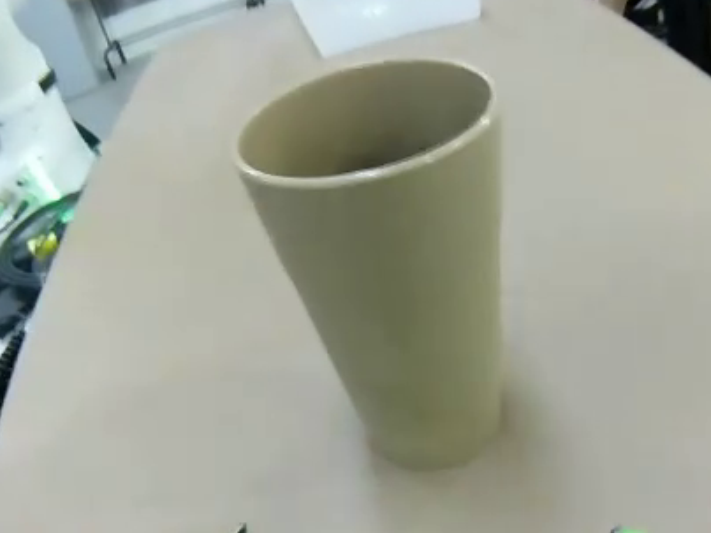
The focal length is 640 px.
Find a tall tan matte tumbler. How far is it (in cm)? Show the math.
Pixel: (356, 153)
Edges: (282, 263), (498, 263)
Apparent size = 498 − 282 = 216 px
Physical size ≈ 7.4 cm
Distance from the camera = focal length × physical size / apparent size = 640 × 7.4 / 216 = 21.9 cm
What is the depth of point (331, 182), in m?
0.171
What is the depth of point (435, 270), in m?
0.200
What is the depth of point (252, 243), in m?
0.423
